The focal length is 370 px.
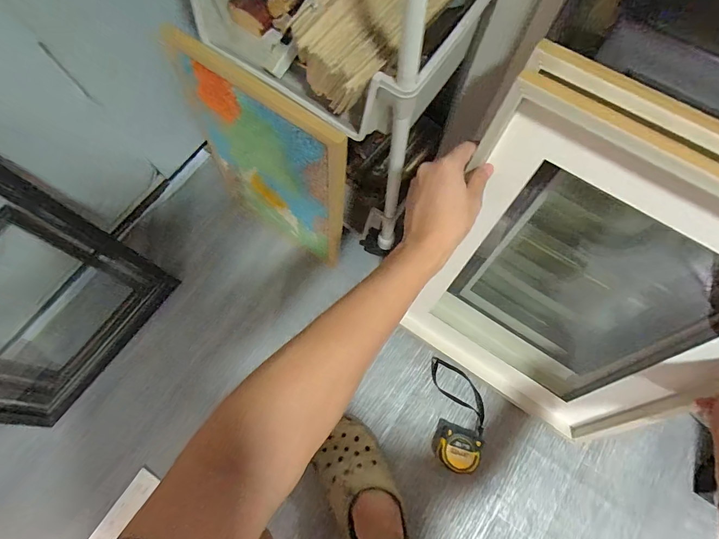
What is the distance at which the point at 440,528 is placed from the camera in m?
0.619

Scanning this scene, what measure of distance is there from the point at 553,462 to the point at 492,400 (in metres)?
0.140

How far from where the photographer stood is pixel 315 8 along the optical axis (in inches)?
14.37

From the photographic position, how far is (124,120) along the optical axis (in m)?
0.643

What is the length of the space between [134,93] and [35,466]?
2.283ft

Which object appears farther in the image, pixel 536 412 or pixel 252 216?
pixel 252 216

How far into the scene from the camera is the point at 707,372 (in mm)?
459

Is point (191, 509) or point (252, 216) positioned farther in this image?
point (252, 216)

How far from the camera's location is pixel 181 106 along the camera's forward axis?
71.9 centimetres

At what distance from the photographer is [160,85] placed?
2.196 ft

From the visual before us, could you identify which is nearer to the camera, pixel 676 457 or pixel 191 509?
pixel 191 509

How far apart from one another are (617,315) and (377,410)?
0.481 meters

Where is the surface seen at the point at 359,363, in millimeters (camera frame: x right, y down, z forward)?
(0, 78, 309)

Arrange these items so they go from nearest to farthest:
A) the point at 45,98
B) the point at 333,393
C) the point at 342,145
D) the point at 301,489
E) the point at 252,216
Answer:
1. the point at 333,393
2. the point at 342,145
3. the point at 45,98
4. the point at 301,489
5. the point at 252,216

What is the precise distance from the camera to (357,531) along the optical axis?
557 millimetres

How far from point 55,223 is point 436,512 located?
2.638 feet

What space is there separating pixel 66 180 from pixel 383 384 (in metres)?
0.640

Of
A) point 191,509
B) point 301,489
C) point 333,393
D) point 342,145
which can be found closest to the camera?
point 191,509

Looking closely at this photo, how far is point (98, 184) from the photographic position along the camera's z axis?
25.92 inches

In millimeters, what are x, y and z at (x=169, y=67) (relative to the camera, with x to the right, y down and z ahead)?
(-341, -362, 666)

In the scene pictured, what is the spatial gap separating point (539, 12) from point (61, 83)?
0.600 m

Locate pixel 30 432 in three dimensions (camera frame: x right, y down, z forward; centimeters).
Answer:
(-57.7, 28.6, 65.7)

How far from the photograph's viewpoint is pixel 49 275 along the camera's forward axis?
67.0 centimetres
